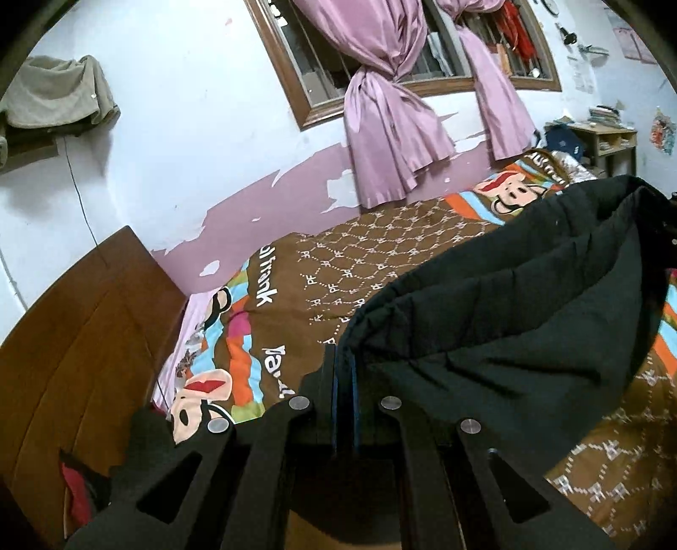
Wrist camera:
Q1. i need the depth for the surface at (x=146, y=379)
Give it in millimeters.
A1. approximately 647 millimetres

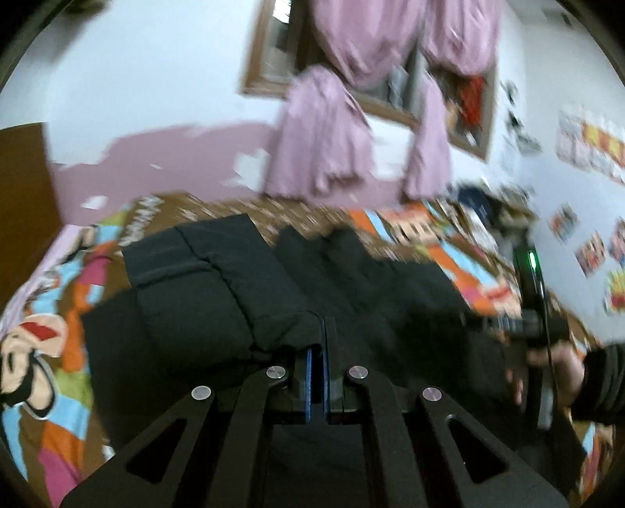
Q2. i need the depth for the surface at (x=482, y=281)
Give it in millimeters.
A2. approximately 689 millimetres

